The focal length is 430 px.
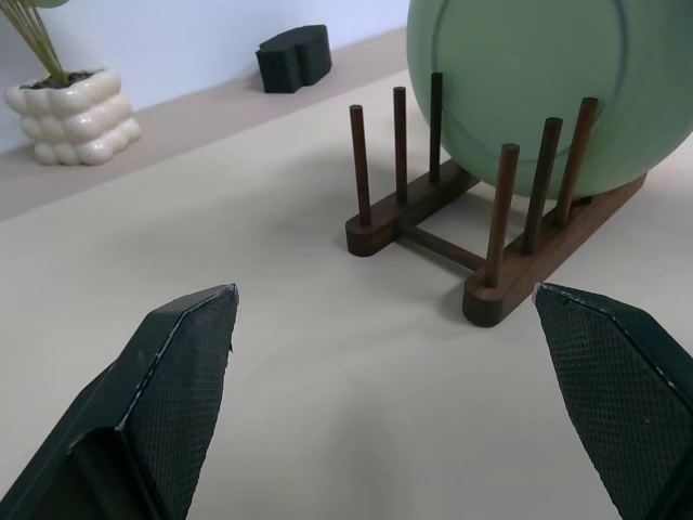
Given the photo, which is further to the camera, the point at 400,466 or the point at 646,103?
the point at 646,103

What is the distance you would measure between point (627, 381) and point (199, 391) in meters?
0.073

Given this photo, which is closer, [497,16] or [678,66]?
[678,66]

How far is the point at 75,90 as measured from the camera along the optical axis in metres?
0.424

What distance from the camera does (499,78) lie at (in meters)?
0.248

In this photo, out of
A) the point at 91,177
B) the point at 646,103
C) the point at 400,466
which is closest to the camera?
the point at 400,466

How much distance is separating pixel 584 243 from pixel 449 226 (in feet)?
0.276

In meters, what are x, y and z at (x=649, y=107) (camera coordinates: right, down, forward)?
(0.145, -0.074, 0.201)

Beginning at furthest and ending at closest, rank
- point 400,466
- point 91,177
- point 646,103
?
1. point 91,177
2. point 646,103
3. point 400,466

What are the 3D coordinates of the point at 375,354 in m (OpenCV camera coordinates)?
(0.015, 0.045, 0.210)

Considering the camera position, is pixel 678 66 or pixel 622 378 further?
pixel 678 66

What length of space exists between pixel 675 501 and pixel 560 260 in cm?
20.5

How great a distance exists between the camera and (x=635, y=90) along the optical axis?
0.658ft

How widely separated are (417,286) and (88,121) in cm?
39.7

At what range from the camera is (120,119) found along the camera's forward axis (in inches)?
18.92

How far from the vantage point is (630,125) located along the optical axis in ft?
0.688

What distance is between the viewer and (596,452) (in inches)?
3.09

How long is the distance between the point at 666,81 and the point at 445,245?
0.429ft

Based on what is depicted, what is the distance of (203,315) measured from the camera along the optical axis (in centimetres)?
8.1

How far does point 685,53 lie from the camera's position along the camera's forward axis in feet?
0.598

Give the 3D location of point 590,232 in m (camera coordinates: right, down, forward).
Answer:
(0.154, -0.020, 0.265)

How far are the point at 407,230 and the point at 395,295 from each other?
5.3cm

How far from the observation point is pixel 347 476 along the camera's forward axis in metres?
0.159
